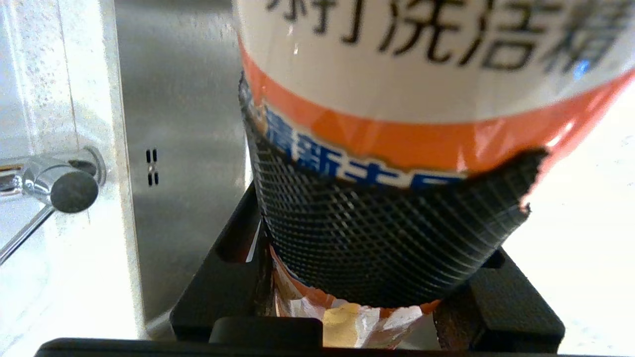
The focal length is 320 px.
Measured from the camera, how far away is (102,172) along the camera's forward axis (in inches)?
14.93

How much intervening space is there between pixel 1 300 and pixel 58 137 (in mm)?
215

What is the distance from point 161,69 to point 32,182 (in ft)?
0.618

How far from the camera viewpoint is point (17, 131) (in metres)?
0.362

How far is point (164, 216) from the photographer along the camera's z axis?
0.459m

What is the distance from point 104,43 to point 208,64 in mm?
129

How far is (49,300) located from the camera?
0.443 m

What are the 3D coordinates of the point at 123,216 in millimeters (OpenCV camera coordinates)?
(-249, 43, 407)

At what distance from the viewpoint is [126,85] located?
37.2 centimetres

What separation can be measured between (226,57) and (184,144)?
14.4 centimetres

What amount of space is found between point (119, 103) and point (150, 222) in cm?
16.3

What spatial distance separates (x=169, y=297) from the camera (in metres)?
0.498

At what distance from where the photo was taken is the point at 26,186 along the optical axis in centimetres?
31.7

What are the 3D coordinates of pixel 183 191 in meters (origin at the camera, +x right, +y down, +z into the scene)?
(-0.202, 0.012, 0.479)

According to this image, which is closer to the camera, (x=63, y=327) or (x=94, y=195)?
(x=94, y=195)

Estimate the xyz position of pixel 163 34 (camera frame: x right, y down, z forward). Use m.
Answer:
(-0.191, -0.183, 0.394)

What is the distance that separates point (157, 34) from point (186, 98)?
0.281ft

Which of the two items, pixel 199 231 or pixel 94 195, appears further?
pixel 199 231

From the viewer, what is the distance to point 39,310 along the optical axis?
1.432 feet

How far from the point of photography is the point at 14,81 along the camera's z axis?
0.353 metres
